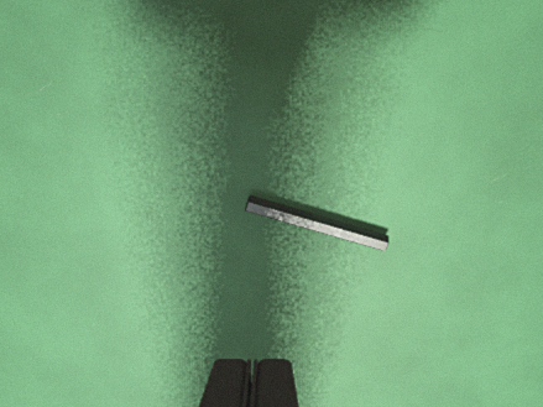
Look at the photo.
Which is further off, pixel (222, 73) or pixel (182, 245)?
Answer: pixel (182, 245)
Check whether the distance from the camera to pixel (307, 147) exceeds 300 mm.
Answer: no
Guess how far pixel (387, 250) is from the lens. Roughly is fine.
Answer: 248 mm
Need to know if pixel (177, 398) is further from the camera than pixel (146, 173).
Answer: yes
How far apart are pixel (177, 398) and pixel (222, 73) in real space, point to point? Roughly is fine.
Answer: 204 mm
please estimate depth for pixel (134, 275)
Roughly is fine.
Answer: 258 mm
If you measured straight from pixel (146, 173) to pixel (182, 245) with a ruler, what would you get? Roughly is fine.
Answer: 44 mm
